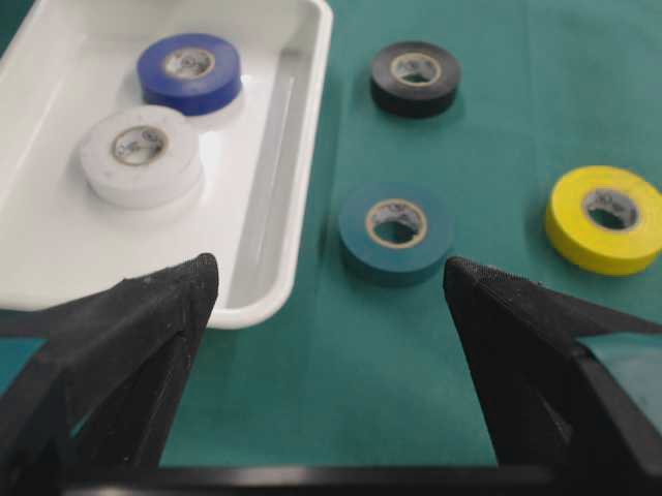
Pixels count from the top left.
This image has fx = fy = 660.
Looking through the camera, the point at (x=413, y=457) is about 34 centimeters away.
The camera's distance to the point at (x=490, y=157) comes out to 47 centimeters.
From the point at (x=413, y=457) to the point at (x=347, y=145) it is 23 centimeters.
